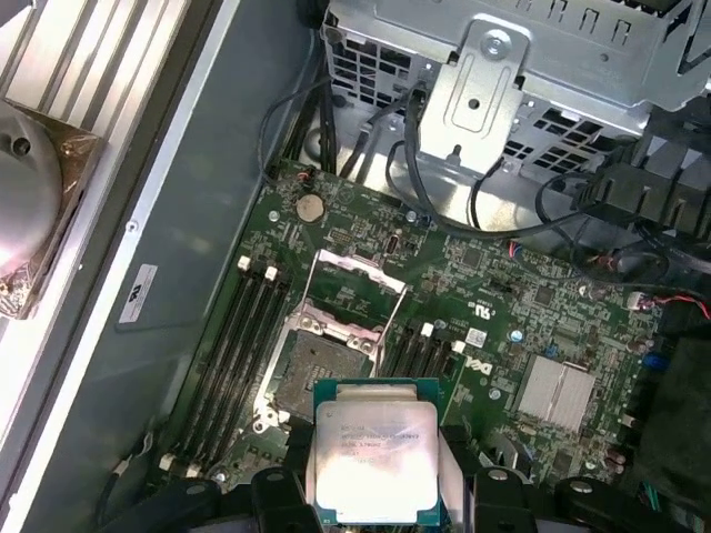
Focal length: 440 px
Q1. Quick one: depth of point (103, 213), in centimetres? A rough figure will do. Just the number.
A1. 18

Q2. Which is closest to the camera between point (286, 465) and point (458, 92)?
A2. point (286, 465)

Q3. Given point (474, 98) and point (517, 170), return the one farther from the camera.
A3. point (517, 170)

Q4. Point (356, 123) to point (474, 98), how far, in centimetres? A rough figure will do. Just the number.
A4. 12

Q5. Kindly provide the distance between point (489, 190) and point (103, 213). Measure in centimetres. A rough figure will do. Just the number.
A5. 26

